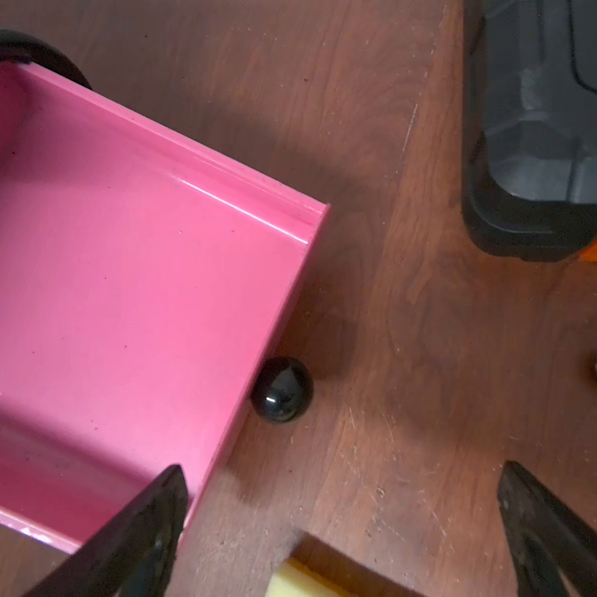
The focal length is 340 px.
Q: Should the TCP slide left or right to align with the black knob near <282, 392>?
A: Left
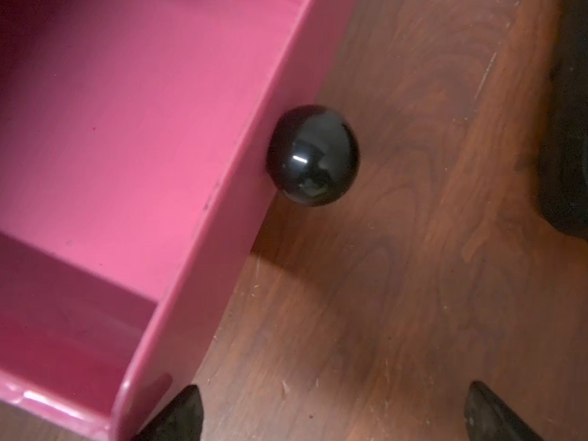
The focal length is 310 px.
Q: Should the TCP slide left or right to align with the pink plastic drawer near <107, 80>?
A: Left
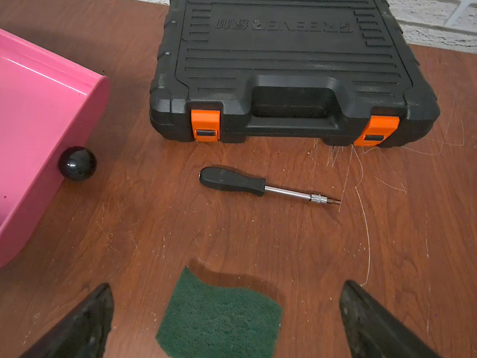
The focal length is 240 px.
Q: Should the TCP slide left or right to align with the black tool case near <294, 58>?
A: Right
